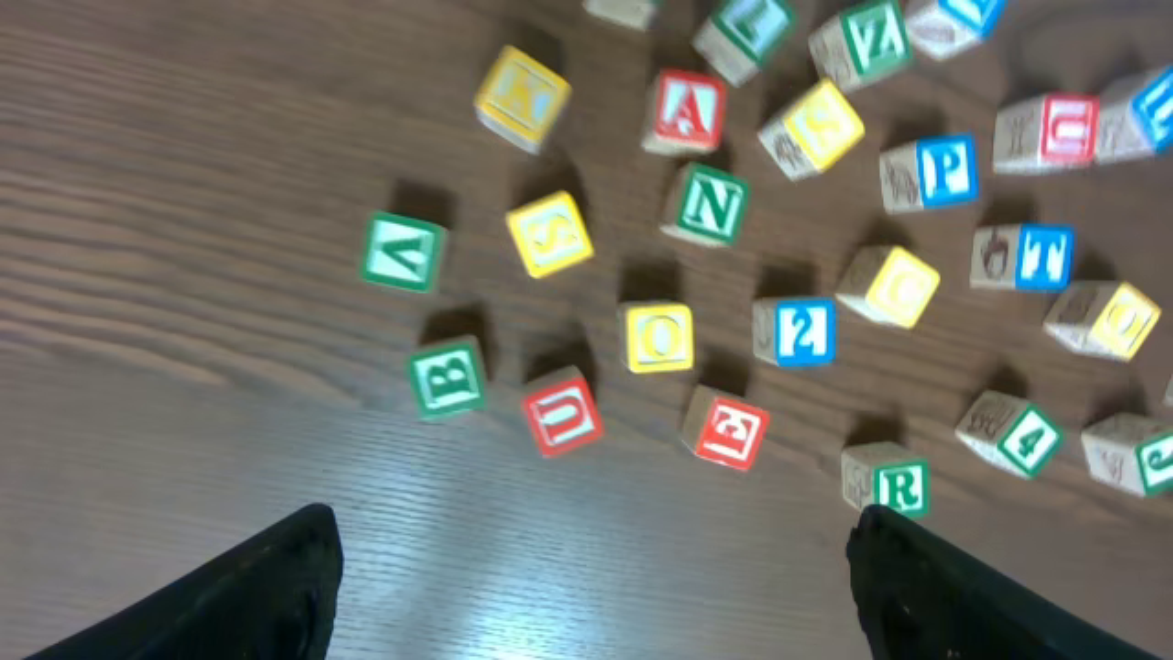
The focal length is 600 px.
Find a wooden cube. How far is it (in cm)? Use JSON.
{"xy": [1102, 319], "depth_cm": 30.0}
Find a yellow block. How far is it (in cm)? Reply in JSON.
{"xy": [825, 125], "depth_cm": 27.1}
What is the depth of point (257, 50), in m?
0.266
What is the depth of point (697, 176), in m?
0.267
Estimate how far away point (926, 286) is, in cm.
28.6
